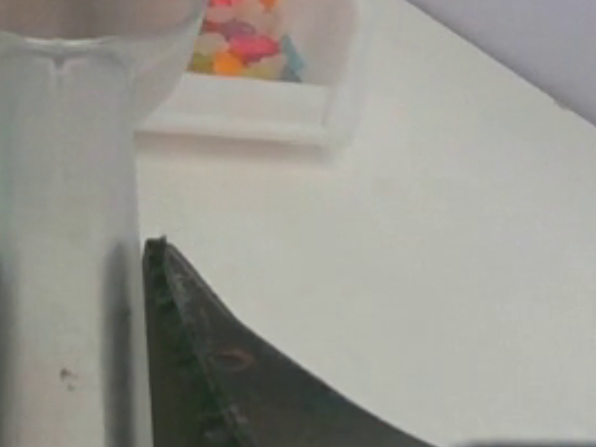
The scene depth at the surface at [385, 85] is 56 cm.
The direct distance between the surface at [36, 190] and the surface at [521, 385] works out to 37 cm.
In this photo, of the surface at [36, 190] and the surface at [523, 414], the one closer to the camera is the surface at [36, 190].
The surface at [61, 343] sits 12 cm from the camera.
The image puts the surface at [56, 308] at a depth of 13 cm.
